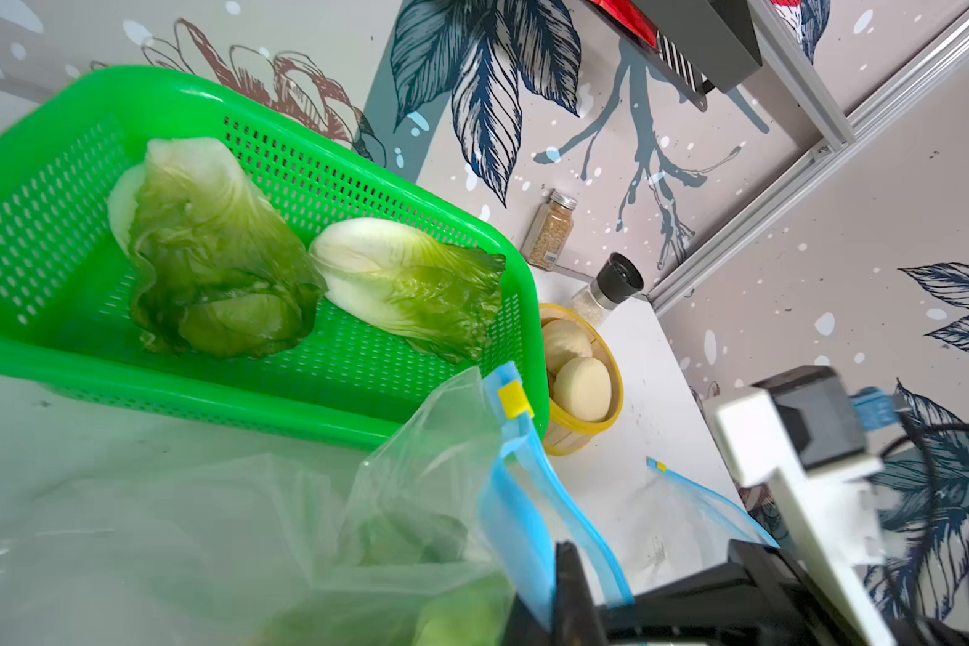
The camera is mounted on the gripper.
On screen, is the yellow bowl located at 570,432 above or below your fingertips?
The yellow bowl located at 570,432 appears above the fingertips in the photo.
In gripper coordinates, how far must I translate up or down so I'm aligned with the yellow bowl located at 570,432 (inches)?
For the arm to point straight at the yellow bowl located at 570,432, its up/down shift in the tool frame is 8.4 inches down.
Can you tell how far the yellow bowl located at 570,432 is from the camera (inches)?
From the lens, the yellow bowl located at 570,432 is about 18.0 inches away.
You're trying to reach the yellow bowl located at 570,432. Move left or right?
With the gripper as reference, the yellow bowl located at 570,432 sits to the right.
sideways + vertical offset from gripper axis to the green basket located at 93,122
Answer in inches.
To center the green basket located at 93,122 on the tool axis, the gripper moves 11.8 inches to the left and 3.1 inches up.
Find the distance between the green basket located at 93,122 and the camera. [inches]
The picture puts the green basket located at 93,122 at a depth of 10.8 inches.
